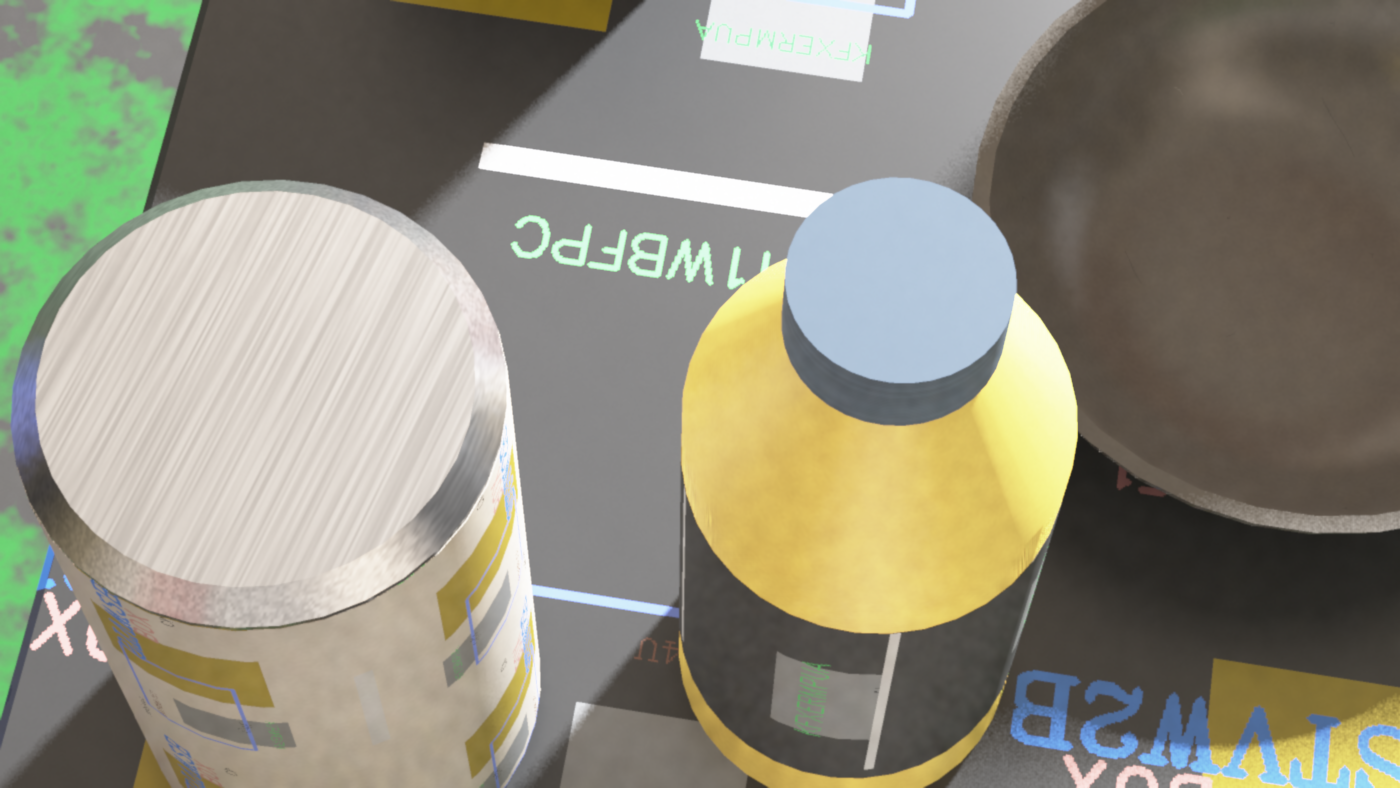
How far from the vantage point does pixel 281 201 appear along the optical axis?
15.76 inches

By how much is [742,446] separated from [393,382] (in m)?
0.049

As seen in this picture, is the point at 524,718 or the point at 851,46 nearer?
the point at 524,718

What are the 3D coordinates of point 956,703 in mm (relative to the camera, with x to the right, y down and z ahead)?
(40, 48, 458)

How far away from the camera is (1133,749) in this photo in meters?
0.496

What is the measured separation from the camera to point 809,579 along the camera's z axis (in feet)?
1.332

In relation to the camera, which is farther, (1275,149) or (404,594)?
(1275,149)

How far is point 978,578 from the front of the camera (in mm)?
408

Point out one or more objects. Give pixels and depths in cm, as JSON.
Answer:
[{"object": "bottle", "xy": [867, 493], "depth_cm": 39.5}]

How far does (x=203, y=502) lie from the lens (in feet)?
1.251

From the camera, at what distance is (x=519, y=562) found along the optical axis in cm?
43.3

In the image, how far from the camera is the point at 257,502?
1.251ft

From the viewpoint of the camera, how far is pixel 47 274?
141.8 cm

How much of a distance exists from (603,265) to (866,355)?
165 mm

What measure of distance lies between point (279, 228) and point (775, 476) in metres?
0.075

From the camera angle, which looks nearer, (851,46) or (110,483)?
(110,483)

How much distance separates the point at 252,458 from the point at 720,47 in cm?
19.6

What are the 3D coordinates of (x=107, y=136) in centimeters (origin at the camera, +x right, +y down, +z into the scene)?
(-29.2, -12.7, 145.1)
